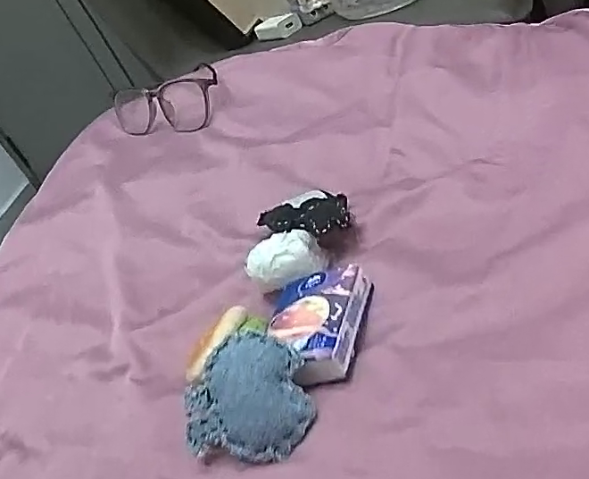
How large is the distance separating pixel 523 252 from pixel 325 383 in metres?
0.13

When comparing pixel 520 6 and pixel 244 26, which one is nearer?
pixel 520 6

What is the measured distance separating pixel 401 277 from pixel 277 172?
0.523 feet

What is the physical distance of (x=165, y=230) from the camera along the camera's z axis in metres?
0.51

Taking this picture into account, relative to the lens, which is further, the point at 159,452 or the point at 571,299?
the point at 159,452

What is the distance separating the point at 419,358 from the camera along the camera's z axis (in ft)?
1.05

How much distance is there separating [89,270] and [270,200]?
0.506 ft

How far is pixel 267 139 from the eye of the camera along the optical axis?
53.7cm

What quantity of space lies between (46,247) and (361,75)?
1.008 feet

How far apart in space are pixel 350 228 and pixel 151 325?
14.4 centimetres

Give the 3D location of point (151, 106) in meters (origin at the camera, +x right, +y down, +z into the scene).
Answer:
(-0.136, -0.133, 0.638)

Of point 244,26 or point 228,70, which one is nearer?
point 228,70

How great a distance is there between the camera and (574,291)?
31.1 centimetres

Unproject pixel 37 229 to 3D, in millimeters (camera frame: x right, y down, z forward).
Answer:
(-236, -16, 590)

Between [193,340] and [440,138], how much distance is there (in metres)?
0.21

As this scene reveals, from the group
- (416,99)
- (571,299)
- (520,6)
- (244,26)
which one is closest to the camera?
(571,299)

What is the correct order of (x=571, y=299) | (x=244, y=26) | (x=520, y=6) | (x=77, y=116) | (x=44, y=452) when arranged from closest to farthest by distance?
(x=571, y=299)
(x=44, y=452)
(x=520, y=6)
(x=244, y=26)
(x=77, y=116)

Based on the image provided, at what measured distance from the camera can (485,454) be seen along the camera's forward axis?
0.26 metres

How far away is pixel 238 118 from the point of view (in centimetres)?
57.9

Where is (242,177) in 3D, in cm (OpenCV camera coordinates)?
(-3.9, -4.8, 50.8)

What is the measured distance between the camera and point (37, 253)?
56.1 cm

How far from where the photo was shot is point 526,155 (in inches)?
15.89

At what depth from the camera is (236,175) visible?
0.51 meters
